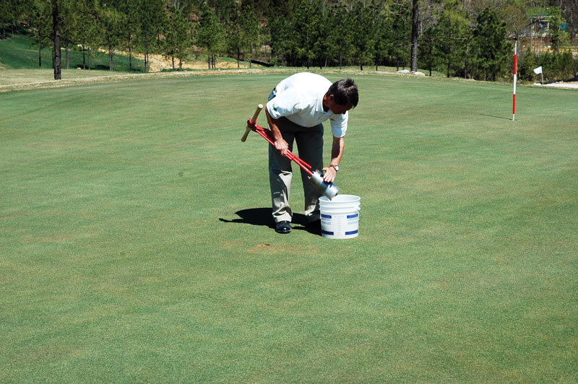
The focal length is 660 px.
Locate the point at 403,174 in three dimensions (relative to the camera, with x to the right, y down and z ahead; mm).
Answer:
(1869, -289, 10711)

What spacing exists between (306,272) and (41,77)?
42.5 m

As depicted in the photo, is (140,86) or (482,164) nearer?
(482,164)

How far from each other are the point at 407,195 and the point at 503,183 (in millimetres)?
1645

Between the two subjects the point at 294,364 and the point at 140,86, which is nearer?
the point at 294,364

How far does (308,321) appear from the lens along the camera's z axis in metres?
4.77

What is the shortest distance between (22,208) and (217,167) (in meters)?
3.85

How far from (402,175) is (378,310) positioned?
593cm

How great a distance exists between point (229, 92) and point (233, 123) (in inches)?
260

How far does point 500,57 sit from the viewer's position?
67.9 metres

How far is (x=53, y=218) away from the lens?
835 centimetres

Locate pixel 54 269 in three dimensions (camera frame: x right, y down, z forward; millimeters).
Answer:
(-2210, 732, 6184)

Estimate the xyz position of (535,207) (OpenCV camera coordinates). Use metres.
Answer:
(3.11, 0.20, 8.26)

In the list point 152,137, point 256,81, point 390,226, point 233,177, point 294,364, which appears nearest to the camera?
point 294,364

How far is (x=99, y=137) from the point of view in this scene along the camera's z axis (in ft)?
54.8

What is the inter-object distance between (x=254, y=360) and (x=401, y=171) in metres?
7.27

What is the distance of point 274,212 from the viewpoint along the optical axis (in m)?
7.56

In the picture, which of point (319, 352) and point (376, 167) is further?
point (376, 167)

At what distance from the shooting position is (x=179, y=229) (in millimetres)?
7605

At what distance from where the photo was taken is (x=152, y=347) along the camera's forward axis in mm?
4367

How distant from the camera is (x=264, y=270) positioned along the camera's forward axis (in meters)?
6.02

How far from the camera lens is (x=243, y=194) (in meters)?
9.70

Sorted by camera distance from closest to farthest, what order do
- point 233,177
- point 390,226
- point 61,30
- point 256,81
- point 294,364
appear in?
point 294,364 → point 390,226 → point 233,177 → point 256,81 → point 61,30
